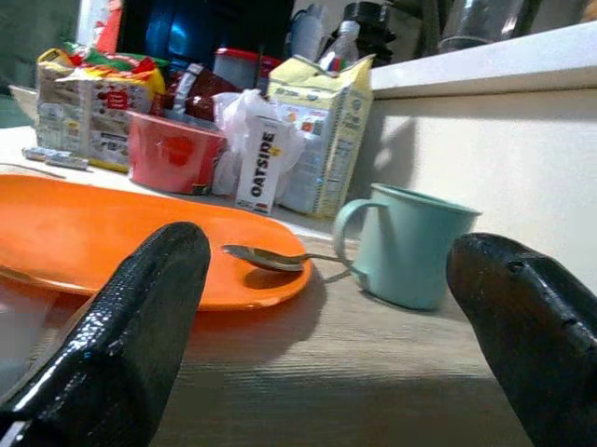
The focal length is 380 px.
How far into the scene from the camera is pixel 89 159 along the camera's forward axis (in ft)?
1.66

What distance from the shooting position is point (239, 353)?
0.548 feet

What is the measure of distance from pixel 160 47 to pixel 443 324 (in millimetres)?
618

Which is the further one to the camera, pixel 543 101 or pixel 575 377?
pixel 543 101

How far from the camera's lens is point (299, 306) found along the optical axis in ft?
0.75

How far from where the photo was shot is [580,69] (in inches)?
11.31

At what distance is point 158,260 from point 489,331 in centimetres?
7.2

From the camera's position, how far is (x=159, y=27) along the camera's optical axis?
0.63 m

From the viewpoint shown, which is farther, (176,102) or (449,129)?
(176,102)

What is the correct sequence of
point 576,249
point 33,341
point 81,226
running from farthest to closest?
point 576,249 → point 81,226 → point 33,341

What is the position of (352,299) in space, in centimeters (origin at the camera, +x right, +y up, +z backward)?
(3.8, -5.6, -26.3)

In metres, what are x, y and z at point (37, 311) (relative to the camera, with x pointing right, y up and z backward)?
(-0.108, -0.038, -0.157)

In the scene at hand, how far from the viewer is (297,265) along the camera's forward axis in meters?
0.26

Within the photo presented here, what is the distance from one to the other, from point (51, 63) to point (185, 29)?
9.18 inches

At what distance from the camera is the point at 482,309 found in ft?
0.28

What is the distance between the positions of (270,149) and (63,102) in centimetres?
28.2

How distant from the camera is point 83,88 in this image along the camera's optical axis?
48.5cm

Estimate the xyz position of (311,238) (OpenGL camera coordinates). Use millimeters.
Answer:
(15, -20, -402)

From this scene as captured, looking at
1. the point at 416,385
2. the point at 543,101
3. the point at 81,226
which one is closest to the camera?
the point at 416,385

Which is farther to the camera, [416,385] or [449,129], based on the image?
[449,129]

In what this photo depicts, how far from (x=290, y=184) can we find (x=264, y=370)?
379mm

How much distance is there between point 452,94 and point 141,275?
0.47 m

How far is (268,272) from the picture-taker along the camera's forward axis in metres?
0.25
